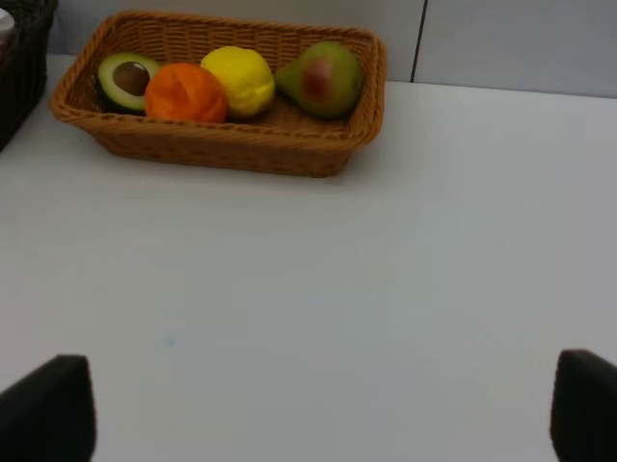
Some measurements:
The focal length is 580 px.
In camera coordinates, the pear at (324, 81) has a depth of 0.543 meters.
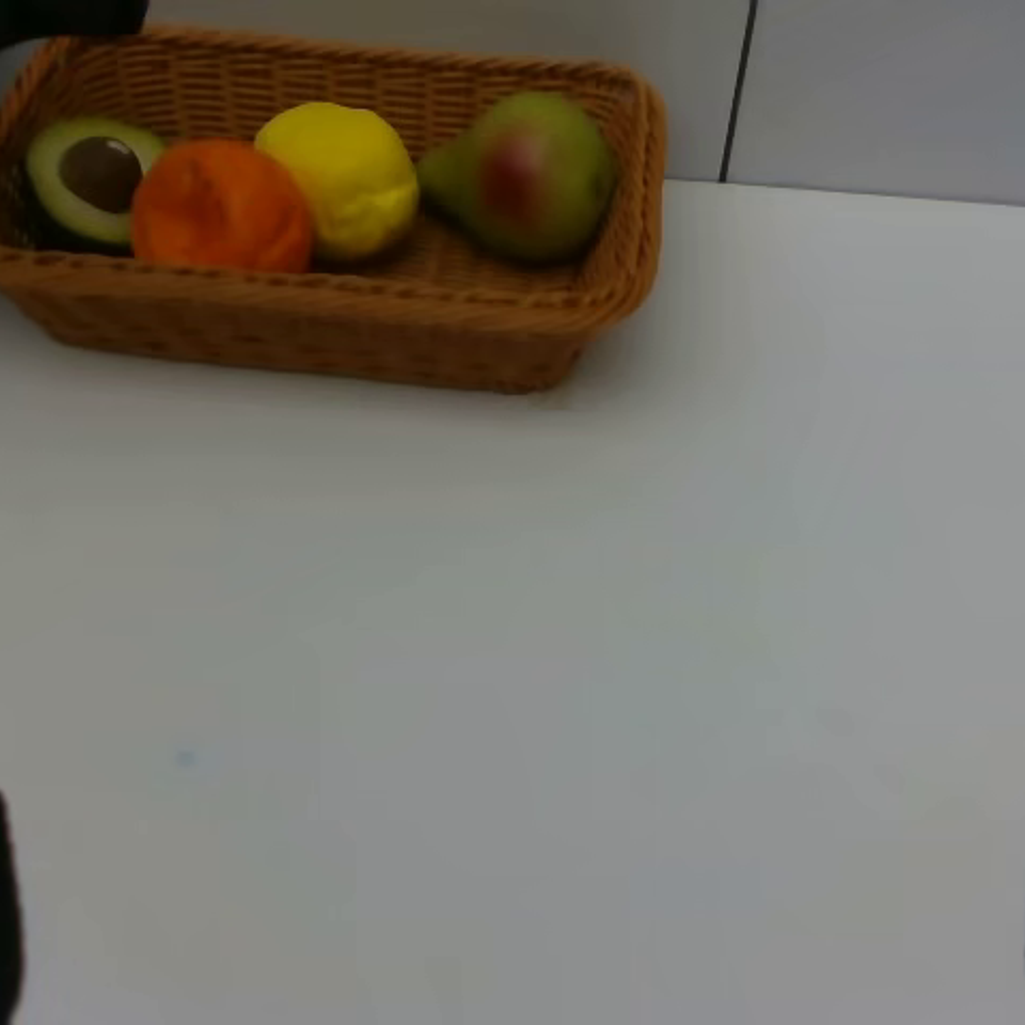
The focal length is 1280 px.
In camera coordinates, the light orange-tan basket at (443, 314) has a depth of 0.472 meters.
